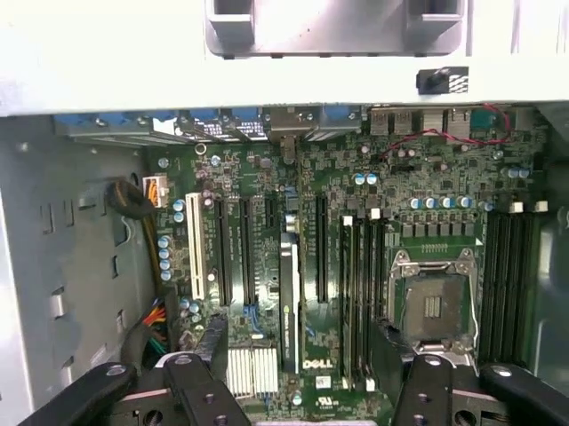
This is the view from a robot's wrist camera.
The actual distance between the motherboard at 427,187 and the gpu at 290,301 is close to 151 mm.
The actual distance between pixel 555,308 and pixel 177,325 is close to 312 mm.
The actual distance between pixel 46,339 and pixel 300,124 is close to 158 mm.
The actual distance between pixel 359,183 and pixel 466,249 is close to 111 mm.
